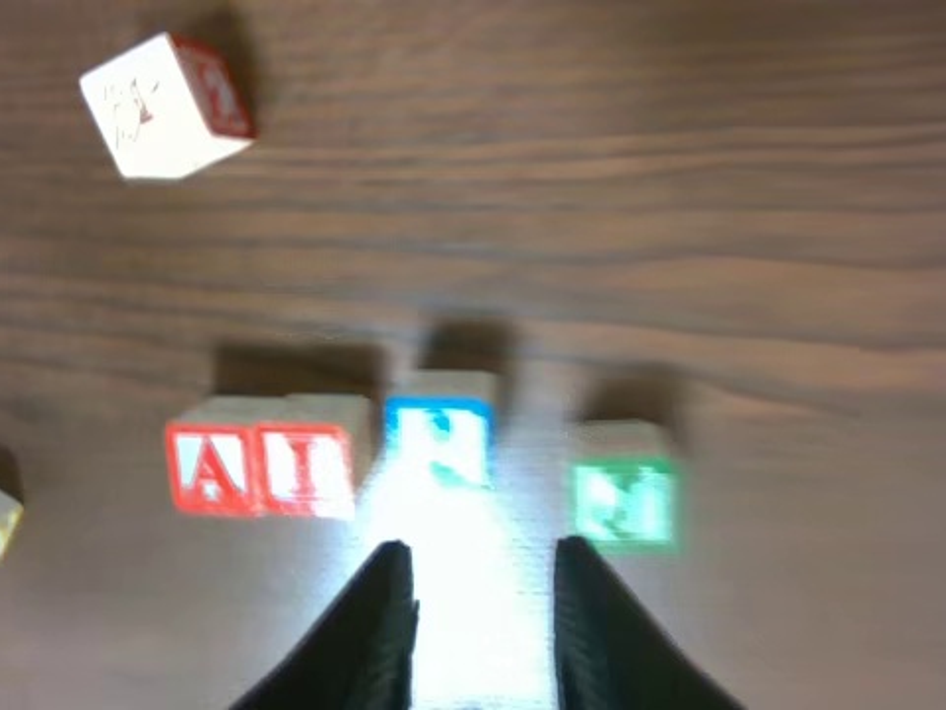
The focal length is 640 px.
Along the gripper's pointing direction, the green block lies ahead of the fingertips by 8 centimeters.
